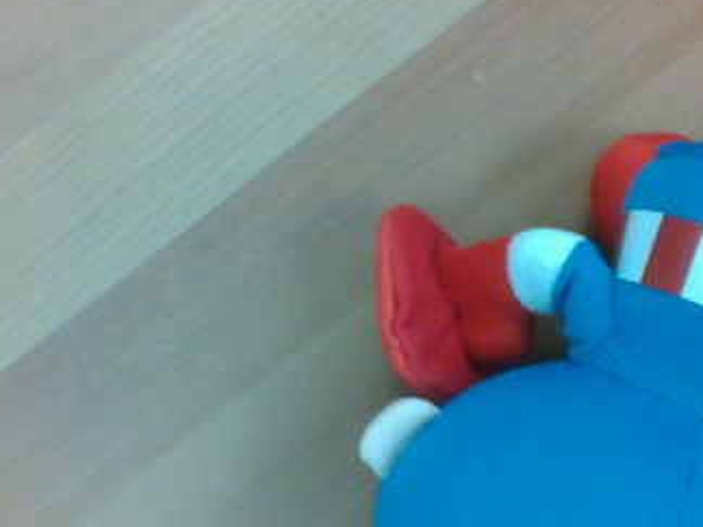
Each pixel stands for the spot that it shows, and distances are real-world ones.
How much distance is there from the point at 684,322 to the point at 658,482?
0.040 metres

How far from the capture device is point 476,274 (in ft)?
0.998

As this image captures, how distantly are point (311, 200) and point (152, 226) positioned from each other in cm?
4.4

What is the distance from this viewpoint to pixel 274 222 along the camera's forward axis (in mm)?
362

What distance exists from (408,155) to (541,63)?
0.146ft

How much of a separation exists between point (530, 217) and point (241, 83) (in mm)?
88

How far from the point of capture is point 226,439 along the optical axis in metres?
0.361

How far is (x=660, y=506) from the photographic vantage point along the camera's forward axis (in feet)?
0.802

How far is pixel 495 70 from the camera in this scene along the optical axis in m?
0.364

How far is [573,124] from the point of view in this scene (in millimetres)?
364

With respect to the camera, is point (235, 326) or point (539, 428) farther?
point (235, 326)

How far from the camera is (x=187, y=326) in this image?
361 millimetres

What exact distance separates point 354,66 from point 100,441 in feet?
0.408

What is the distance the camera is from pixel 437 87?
1.196 ft

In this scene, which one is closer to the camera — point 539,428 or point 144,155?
point 539,428

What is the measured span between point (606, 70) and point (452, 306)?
0.094 m

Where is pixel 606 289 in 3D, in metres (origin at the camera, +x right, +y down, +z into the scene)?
(0.055, 0.006, 0.281)

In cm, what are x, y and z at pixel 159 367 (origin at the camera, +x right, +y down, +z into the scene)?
(-5.3, 2.9, 36.0)

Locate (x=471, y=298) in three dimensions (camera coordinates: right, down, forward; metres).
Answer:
(0.028, 0.008, 0.307)

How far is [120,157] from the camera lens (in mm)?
361

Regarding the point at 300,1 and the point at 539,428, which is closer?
the point at 539,428
